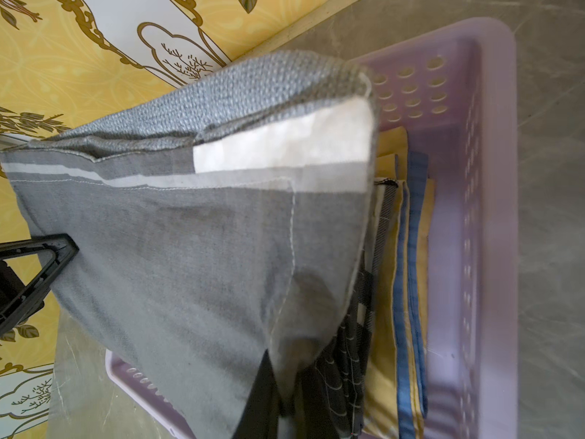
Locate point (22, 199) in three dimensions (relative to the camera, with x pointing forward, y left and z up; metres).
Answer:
(0.197, 0.229, 0.016)

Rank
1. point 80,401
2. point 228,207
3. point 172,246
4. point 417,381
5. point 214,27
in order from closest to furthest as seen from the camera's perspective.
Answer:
point 228,207 → point 172,246 → point 417,381 → point 214,27 → point 80,401

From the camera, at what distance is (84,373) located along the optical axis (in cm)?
45.7

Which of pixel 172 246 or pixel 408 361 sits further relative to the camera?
pixel 408 361

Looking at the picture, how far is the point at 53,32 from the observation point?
1.014 ft

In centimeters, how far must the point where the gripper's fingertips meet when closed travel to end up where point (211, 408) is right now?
7.1

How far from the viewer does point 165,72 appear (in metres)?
0.382

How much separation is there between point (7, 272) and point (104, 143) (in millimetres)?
170

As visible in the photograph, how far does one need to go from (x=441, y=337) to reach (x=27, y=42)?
57.7 centimetres

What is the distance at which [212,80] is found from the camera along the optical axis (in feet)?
0.290

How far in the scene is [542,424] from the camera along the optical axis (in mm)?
154

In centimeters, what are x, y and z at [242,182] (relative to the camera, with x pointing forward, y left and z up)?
(8.8, 1.8, 1.3)

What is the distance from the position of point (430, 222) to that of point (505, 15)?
0.151m

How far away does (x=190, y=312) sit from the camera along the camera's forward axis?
12.3 cm

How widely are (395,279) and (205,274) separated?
0.133 metres

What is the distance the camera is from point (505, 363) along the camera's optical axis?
10.3 centimetres

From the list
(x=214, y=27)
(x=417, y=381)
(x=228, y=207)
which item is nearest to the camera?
(x=228, y=207)

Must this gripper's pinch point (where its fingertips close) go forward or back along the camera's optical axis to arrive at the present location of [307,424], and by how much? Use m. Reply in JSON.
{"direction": "back", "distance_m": 0.035}

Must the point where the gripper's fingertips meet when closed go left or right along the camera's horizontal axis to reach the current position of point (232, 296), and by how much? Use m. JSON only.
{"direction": "left", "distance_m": 0.022}

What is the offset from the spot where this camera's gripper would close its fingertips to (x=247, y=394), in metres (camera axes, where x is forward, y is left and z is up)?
(0.017, 0.017, -0.024)

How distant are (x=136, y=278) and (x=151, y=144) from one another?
82 millimetres

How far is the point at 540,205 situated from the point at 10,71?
66.9 cm

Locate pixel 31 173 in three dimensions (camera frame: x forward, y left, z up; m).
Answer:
(0.175, 0.197, 0.032)

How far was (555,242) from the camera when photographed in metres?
0.161

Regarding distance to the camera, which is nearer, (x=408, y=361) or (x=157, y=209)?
(x=157, y=209)

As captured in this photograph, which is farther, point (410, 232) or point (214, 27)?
point (214, 27)

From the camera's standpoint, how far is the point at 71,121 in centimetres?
49.3
